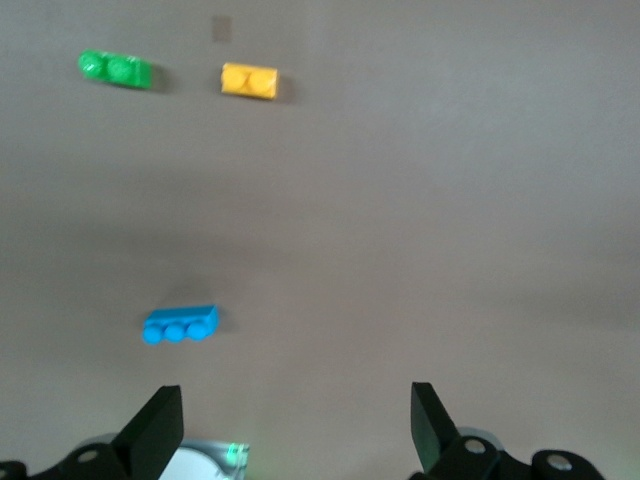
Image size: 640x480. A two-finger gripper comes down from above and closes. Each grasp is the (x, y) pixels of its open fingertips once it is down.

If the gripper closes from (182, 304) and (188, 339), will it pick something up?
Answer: Yes

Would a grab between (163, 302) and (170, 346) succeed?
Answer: Yes

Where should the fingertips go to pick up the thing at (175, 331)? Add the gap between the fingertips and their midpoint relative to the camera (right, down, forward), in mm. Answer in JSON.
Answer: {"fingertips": [[181, 299], [185, 344]], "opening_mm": 74, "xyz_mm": [-207, 116, 574]}

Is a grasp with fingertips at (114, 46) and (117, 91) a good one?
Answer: Yes

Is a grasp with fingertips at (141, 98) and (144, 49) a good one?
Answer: Yes

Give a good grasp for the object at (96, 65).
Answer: [[118, 47], [119, 92]]

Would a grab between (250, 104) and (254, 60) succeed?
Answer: Yes

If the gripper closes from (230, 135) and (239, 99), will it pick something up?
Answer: No

